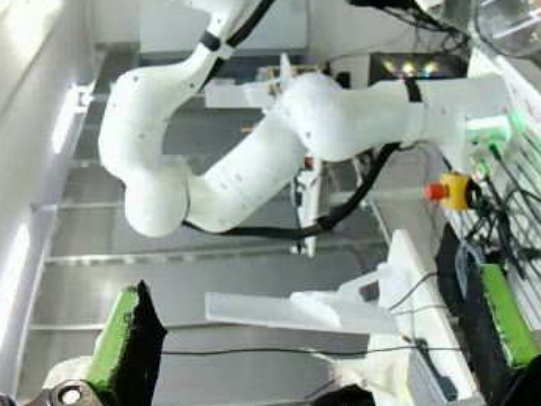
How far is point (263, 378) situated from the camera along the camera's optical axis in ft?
10.063

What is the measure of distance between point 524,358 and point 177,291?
11.458ft

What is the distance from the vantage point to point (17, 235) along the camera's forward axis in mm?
3441

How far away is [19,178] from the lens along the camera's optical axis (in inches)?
139.64

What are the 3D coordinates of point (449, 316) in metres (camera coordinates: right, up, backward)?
(0.362, -0.236, -1.111)

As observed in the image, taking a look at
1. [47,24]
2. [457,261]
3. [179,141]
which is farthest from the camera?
[179,141]

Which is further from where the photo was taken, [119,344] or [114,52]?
[114,52]

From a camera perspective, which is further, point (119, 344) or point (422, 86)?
point (422, 86)

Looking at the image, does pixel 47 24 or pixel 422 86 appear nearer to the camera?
pixel 422 86

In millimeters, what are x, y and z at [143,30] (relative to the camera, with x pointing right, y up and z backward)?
(-1256, 1666, -5294)

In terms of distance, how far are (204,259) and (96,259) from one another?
28.53 inches

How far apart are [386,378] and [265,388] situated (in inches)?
70.30

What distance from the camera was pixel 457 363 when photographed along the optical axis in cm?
98.9

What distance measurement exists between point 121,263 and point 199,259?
20.38 inches

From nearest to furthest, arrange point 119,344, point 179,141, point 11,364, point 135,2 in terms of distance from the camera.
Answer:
point 119,344, point 11,364, point 179,141, point 135,2

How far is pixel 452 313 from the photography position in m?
1.152

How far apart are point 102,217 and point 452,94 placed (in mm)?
3406

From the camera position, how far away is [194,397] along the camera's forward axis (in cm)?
296.4

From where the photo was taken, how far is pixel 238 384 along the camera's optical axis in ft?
9.935

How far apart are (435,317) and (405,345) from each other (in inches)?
6.47

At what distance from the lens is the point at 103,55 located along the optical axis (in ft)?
17.477

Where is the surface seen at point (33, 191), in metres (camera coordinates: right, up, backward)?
(-1.649, 0.059, -3.746)

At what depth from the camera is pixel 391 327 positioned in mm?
1116
